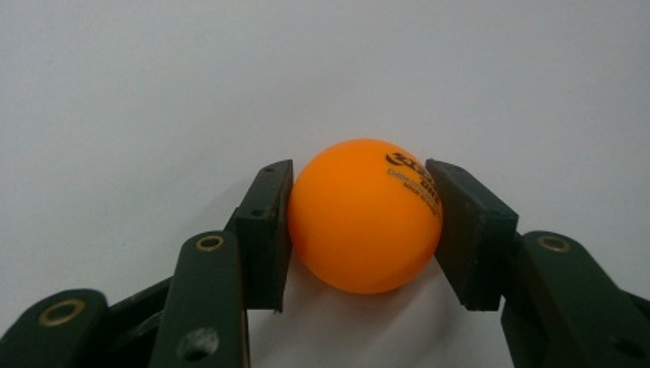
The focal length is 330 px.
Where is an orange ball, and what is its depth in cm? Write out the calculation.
Pixel: (364, 201)
Edge pixels: (365, 140), (365, 293)
Size in pixels = 293 - 140 = 153 px
True size ≈ 3.3 cm
Distance from the camera = focal length · true size / size in pixels = 330 · 3.3 / 153 = 7.1 cm
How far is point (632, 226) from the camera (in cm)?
11.1
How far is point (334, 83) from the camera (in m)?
0.14
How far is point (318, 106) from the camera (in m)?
0.13
